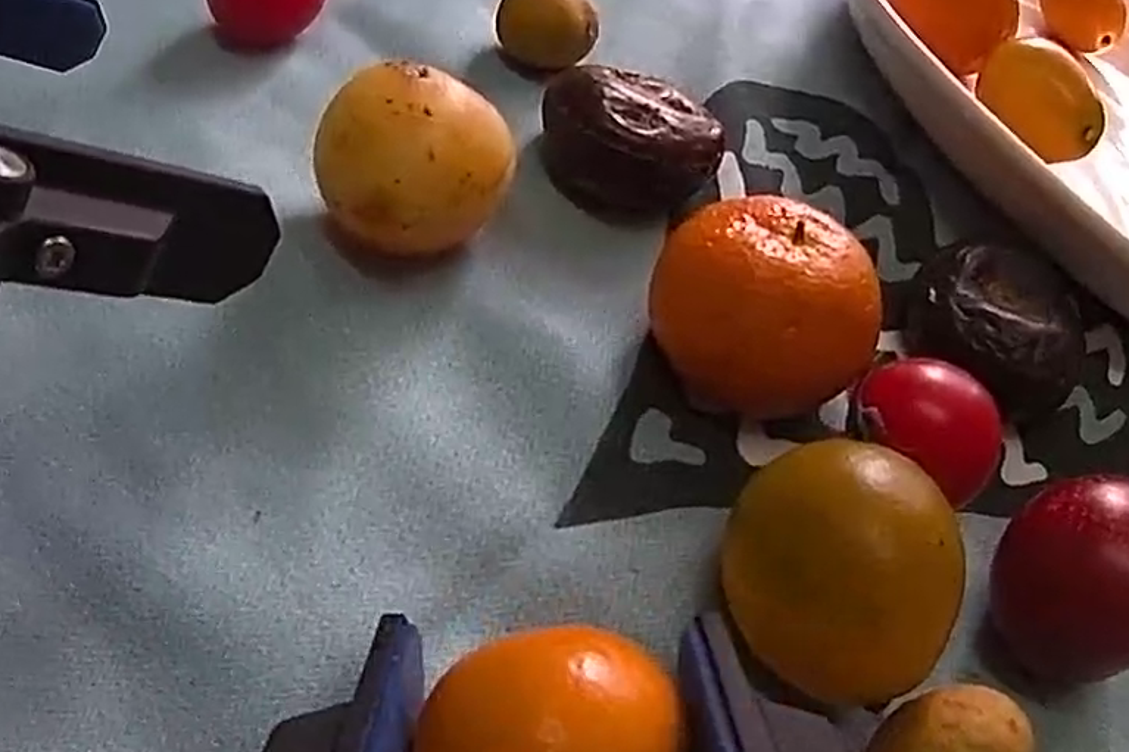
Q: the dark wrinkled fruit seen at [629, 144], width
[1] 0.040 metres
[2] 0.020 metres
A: 1
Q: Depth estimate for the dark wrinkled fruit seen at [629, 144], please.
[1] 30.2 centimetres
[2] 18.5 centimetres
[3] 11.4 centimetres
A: 2
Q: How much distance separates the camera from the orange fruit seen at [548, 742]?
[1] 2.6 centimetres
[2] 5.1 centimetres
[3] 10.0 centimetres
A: 3
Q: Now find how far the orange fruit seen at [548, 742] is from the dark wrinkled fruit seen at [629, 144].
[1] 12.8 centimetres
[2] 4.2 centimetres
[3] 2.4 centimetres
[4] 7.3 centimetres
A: 1
